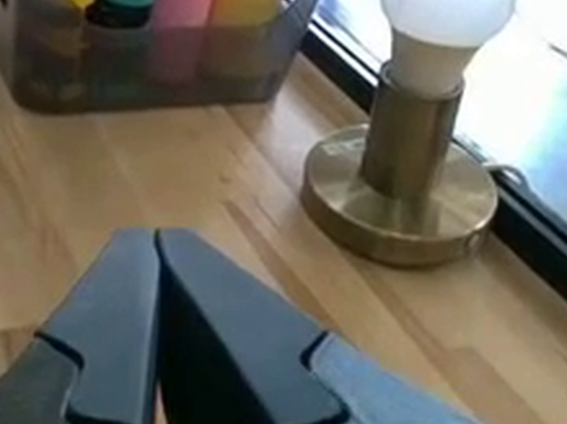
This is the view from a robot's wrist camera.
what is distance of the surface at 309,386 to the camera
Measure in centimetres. 6.9 centimetres
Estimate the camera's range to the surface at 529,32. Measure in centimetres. 318.5 centimetres
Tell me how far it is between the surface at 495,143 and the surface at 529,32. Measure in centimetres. 92.3 centimetres
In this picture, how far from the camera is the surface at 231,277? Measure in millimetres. 90 millimetres
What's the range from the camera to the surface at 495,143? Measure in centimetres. 243.7 centimetres
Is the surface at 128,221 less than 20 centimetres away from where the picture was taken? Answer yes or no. no
